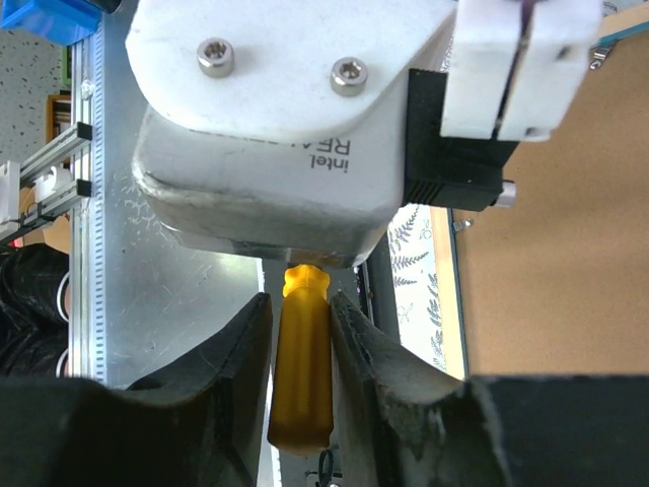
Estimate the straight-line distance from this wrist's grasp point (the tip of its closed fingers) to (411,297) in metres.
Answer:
0.266

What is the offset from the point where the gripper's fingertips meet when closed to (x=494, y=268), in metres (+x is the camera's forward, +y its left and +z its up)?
(0.203, -0.142, 0.000)

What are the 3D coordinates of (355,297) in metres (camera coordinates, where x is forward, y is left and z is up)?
(0.431, -0.030, -0.053)

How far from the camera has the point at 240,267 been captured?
1.699 ft

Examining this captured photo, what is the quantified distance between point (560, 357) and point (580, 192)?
0.120 meters

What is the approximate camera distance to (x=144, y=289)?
2.036 feet

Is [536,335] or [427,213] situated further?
[427,213]

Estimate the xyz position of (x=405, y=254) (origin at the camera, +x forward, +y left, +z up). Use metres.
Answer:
(0.407, -0.073, -0.010)

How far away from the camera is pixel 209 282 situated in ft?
1.793

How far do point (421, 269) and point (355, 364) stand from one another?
12.60 inches

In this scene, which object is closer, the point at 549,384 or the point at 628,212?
the point at 549,384

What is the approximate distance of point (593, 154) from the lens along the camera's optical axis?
0.322m

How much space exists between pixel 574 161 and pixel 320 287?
0.271 meters

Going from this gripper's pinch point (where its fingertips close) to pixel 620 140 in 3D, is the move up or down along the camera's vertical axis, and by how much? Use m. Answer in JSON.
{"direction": "up", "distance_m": 0.092}

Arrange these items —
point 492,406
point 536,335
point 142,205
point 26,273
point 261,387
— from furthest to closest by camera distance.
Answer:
1. point 26,273
2. point 142,205
3. point 536,335
4. point 261,387
5. point 492,406

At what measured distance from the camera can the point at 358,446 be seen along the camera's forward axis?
73 millimetres

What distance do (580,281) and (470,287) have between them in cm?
7.7

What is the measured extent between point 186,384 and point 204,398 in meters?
0.014

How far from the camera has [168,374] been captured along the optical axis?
79 millimetres

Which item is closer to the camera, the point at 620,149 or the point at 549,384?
the point at 549,384

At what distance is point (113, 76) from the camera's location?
740mm

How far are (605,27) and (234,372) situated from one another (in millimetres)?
368

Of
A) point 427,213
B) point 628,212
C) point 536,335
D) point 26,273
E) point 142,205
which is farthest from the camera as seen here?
point 26,273

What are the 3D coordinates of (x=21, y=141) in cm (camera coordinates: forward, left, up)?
(184.8, 133.0, 44.8)

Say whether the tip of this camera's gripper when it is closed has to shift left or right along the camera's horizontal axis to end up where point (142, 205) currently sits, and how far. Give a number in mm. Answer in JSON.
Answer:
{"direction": "left", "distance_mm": 266}

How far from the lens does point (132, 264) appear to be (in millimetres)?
645

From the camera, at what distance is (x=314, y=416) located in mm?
104
